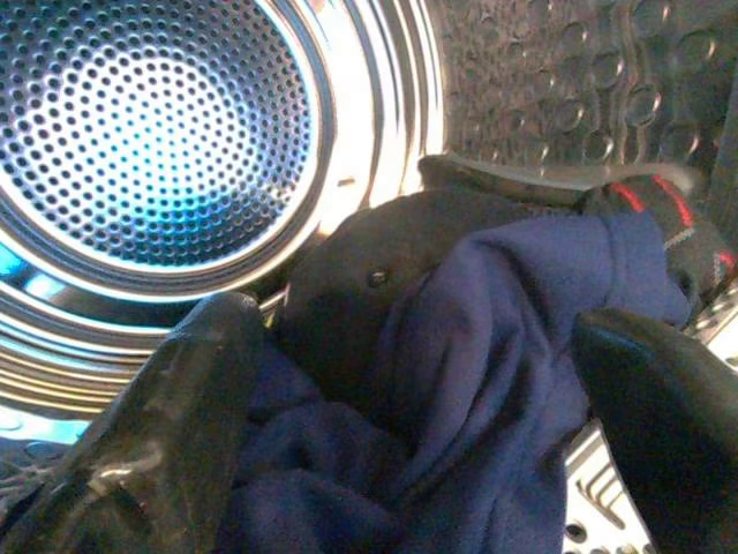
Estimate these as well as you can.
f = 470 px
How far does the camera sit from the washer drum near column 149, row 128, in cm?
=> about 47.7 cm
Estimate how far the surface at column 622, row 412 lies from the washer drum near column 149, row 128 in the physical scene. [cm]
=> about 51.0 cm
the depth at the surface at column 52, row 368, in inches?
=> about 16.5 in
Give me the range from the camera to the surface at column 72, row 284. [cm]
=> about 46.0 cm
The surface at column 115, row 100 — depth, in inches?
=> about 18.0 in
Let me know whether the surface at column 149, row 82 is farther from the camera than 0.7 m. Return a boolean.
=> false
